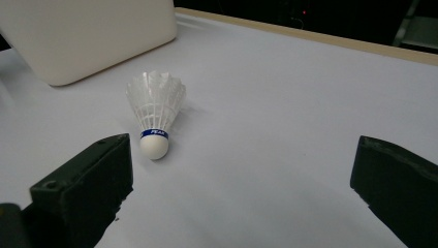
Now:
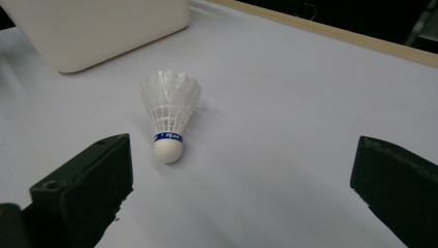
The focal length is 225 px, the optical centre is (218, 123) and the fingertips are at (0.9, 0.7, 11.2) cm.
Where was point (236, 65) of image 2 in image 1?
[222, 70]
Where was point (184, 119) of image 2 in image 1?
[169, 117]
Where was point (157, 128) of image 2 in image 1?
[143, 126]
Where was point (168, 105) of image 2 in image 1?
[153, 104]
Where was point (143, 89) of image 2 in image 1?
[128, 91]
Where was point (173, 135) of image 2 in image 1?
[159, 132]
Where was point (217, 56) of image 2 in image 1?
[204, 62]
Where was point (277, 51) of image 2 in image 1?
[263, 55]
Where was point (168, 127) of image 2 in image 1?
[154, 124]
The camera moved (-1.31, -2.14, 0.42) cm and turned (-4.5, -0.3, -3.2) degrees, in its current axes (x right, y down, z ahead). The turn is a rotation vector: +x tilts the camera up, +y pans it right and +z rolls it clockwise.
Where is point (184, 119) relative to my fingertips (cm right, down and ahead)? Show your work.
Same point in image 1: (169, 117)
Lens distortion: small
Without the rotation = (169, 117) rotated by (4.5, 0.3, 3.2) degrees = (171, 97)
Parallax in y = 97 − 119 = -22 px
Pixels from centre = 97 − 123 = -26 px
Depth = (focal length × move down − pixels from centre × move ahead) / parallax = (225 × (-2.14) − (-26) × 0.42) / (-22) = (-481.5 − (-10.92)) / (-22) = -470.58 / (-22) = 21.4 cm
Right of the camera = (x − centre x) × depth / focal length = (184 − 218) × 21.4 / 225 = -3.2 cm
Down from the camera = (y − centre y) × depth / focal length = (119 − 123) × 21.4 / 225 = -0.4 cm
Offset = (right, down, depth) − fingertips = (-3.2, -0.4, 21.4) − (0.9, 0.7, 11.2) = (-4.1, -1.1, 10.2) cm
Between the fingers? no
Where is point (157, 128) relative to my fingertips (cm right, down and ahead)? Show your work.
Same point in image 1: (143, 126)
Lens distortion: small
Without the rotation = (143, 126) rotated by (4.5, 0.3, 3.2) degrees = (145, 104)
Parallax in y = 104 − 128 = -24 px
Pixels from centre = 104 − 123 = -19 px
Depth = (focal length × move down − pixels from centre × move ahead) / parallax = (225 × (-2.14) − (-19) × 0.42) / (-24) = (-481.5 − (-7.98)) / (-24) = -473.52 / (-24) = 19.7 cm
Right of the camera = (x − centre x) × depth / focal length = (157 − 218) × 19.7 / 225 = -5.3 cm
Down from the camera = (y − centre y) × depth / focal length = (128 − 123) × 19.7 / 225 = 0.4 cm
Offset = (right, down, depth) − fingertips = (-5.3, 0.4, 19.7) − (0.9, 0.7, 11.2) = (-6.2, -0.3, 8.5) cm
Between the fingers? no
